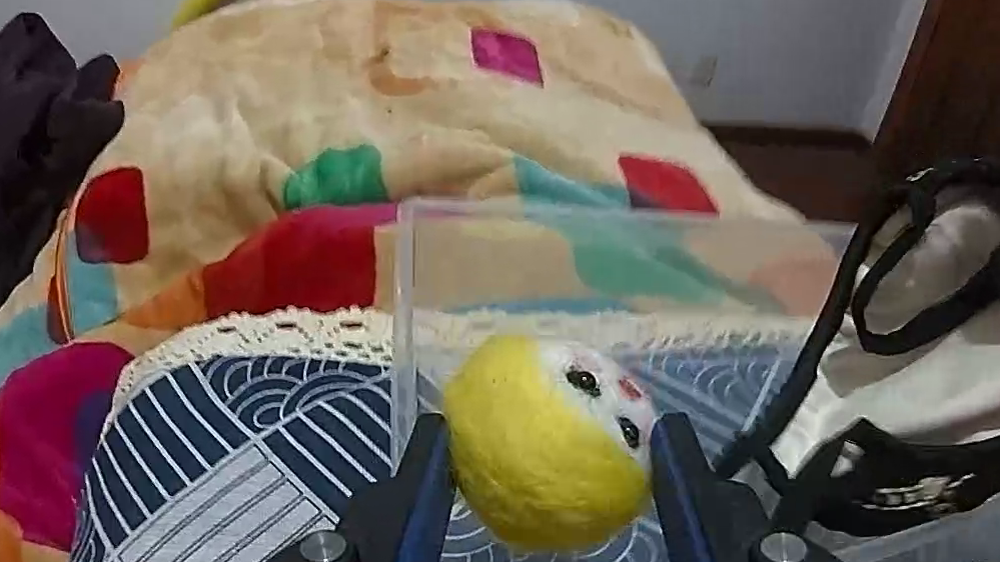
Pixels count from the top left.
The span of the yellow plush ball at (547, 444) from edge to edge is four centimetres.
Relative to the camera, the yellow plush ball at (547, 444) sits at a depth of eleven centimetres.
